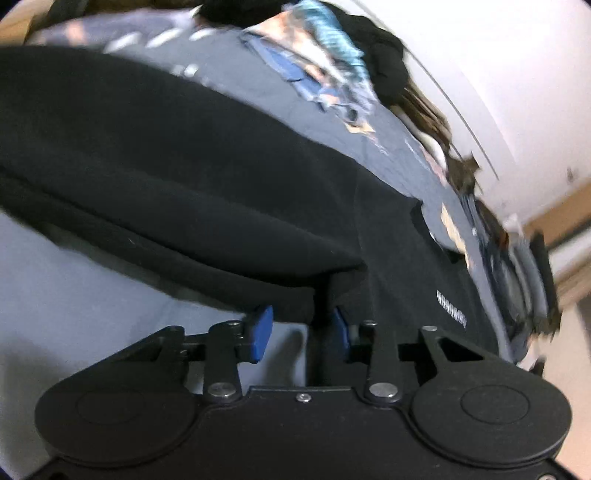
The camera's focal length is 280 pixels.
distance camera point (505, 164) 154 centimetres
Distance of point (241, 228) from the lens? 14 centimetres
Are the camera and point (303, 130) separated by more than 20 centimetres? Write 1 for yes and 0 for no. 1
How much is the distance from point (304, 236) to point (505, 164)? 208 centimetres
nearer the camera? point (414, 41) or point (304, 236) point (304, 236)
